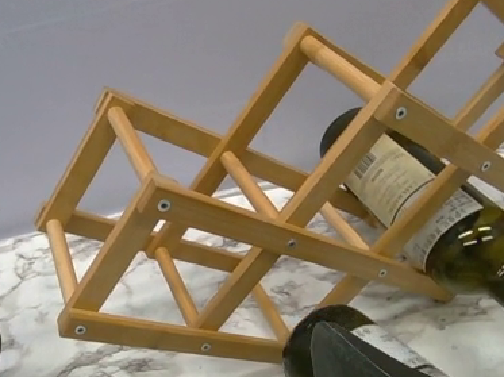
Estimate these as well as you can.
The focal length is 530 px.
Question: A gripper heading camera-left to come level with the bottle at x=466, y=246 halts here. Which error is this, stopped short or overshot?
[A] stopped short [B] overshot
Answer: B

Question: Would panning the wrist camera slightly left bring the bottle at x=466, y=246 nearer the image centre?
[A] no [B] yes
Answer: A

